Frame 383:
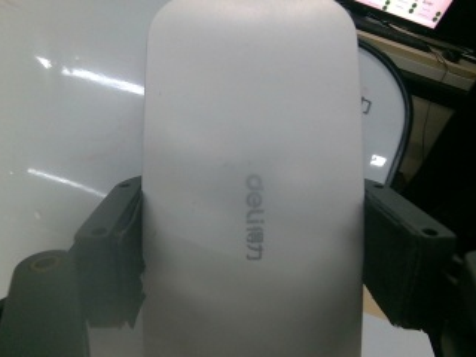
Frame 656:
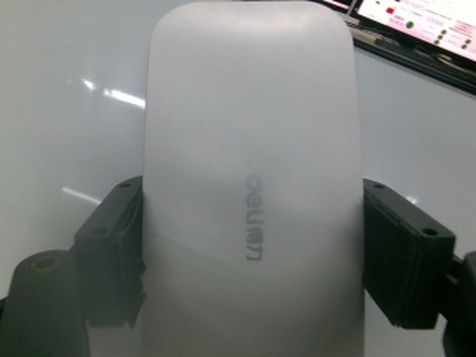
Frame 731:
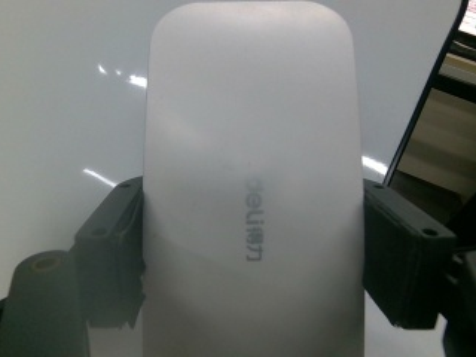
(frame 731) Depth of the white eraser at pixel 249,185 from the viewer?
about 0.086 metres
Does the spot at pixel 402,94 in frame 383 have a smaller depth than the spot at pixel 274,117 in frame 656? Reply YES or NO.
NO
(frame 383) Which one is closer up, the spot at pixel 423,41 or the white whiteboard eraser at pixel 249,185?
the white whiteboard eraser at pixel 249,185
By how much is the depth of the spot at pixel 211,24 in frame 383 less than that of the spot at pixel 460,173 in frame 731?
1.350 metres
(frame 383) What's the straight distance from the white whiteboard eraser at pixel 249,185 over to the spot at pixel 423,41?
about 1.584 metres
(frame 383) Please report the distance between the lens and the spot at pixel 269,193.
about 0.085 metres
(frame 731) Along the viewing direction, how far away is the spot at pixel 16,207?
about 0.168 metres
